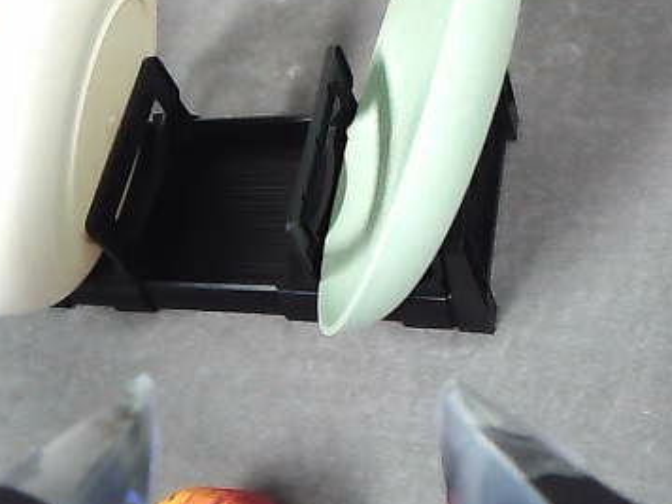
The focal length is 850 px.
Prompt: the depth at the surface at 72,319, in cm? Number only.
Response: 45.9

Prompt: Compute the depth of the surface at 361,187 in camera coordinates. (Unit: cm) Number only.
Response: 42.2

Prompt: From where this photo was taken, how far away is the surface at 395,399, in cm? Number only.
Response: 38.4

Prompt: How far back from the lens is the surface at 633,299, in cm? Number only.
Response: 37.3

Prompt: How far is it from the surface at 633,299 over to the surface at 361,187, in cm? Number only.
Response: 13.5

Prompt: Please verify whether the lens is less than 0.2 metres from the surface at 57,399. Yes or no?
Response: No

